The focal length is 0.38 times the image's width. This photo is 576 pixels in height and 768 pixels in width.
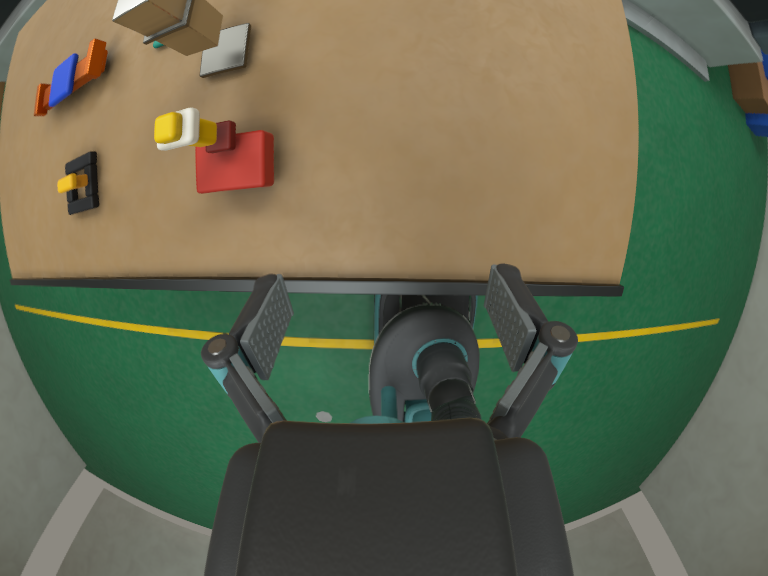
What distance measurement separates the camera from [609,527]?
251.7cm

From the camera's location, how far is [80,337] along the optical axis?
53.84 inches

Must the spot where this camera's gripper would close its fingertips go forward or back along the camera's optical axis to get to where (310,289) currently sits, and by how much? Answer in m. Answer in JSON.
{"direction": "forward", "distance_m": 0.261}

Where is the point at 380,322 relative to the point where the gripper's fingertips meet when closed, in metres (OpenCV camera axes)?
(-0.015, 0.134, 0.991)

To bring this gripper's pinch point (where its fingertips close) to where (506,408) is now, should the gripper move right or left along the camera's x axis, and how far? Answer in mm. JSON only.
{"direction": "right", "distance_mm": 32}

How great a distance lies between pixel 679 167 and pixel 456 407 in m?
1.96

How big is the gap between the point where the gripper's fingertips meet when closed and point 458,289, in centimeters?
28.4

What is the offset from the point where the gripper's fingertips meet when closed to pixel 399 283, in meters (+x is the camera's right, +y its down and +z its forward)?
(0.020, -0.007, 0.260)

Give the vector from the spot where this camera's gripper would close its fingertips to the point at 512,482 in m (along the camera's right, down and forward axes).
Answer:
(0.023, 0.036, -0.094)

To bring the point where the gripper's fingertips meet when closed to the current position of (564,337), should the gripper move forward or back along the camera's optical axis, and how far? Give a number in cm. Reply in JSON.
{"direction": "back", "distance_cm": 5.1}

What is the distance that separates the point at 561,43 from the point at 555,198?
260mm

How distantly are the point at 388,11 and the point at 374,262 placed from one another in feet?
1.20

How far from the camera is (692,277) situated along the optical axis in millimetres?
1252

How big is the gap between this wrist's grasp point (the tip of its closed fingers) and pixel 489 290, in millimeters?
49

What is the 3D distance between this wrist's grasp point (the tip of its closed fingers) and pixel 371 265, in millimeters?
268

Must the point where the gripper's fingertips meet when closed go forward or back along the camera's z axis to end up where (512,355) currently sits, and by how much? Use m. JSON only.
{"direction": "back", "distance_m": 0.032}

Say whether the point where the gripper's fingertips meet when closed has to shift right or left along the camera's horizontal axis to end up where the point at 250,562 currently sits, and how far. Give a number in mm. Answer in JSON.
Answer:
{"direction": "left", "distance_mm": 16}

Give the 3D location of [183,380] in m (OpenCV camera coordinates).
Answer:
(-1.250, 0.577, 1.456)

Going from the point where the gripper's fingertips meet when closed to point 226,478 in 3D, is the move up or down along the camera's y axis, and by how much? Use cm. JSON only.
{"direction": "down", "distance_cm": 3.9}

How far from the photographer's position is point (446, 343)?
841mm
